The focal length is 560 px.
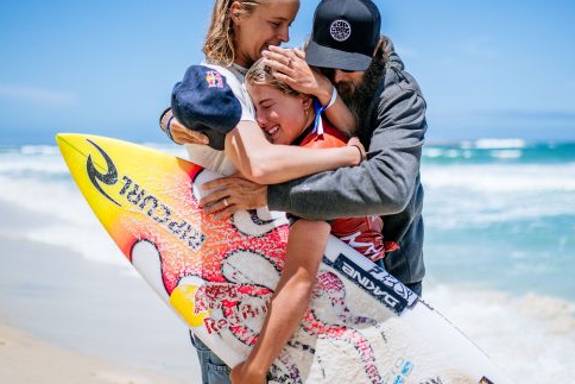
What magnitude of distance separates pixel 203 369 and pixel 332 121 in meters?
1.00

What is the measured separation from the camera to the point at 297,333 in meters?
1.93

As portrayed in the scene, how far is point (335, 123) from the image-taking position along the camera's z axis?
1.84 metres

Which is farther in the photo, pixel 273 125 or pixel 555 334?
pixel 555 334

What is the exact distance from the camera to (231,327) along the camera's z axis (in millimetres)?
1956

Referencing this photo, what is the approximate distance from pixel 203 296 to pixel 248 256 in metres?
0.23

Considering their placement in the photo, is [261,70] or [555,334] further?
[555,334]

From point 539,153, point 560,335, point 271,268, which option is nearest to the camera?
point 271,268

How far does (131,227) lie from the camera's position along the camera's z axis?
7.38 feet

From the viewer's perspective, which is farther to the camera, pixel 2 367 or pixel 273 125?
pixel 2 367

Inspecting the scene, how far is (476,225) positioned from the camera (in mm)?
10087

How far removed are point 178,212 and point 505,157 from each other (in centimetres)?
3170

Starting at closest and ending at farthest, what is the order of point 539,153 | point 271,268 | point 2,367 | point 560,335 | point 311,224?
point 311,224 < point 271,268 < point 2,367 < point 560,335 < point 539,153

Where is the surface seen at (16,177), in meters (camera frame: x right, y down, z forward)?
(-8.56, -0.46, 18.20)

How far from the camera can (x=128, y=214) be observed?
7.44 feet

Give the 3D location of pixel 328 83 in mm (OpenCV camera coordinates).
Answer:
(131, -345, 1786)

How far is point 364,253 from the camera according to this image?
1.94 m

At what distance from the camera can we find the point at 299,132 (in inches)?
72.2

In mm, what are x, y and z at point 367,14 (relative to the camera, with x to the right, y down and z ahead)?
(250, -552, 1738)

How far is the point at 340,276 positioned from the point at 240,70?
2.56 feet

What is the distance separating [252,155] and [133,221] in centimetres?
85

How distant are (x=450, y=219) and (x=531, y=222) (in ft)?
4.79

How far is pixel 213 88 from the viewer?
5.19 ft
